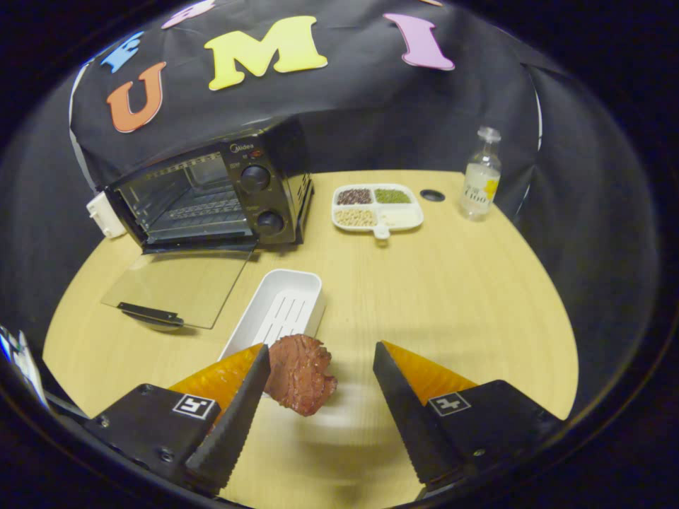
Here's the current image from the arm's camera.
Which one is closer up, the surface at (438, 382) or the black toaster oven located at (210, 191)?
Options: the surface at (438, 382) | the black toaster oven located at (210, 191)
Answer: the surface at (438, 382)
how far away is the wooden table located at (465, 304) from the camera in this shot
Options: 21 inches | 10 inches
Answer: 10 inches
How far into the scene is the surface at (315, 272), counting from the camera?
Options: 23 inches | 7 inches | 13 inches
Answer: 13 inches
